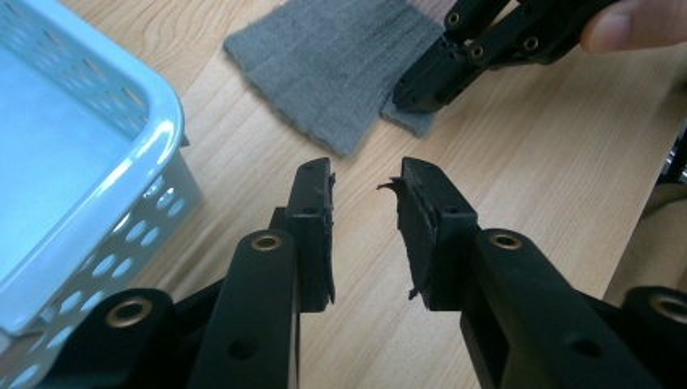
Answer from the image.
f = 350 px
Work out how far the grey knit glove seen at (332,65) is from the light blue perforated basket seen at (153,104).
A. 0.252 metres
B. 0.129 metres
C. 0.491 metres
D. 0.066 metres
B
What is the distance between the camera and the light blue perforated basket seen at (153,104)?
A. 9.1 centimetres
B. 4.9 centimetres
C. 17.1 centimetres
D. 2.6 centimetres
A
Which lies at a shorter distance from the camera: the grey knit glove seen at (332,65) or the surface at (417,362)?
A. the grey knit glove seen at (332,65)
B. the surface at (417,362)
B
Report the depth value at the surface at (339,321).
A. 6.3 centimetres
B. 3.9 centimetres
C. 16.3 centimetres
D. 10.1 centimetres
C
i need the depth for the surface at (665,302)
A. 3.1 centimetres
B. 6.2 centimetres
B
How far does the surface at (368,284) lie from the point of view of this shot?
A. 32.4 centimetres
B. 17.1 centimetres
B
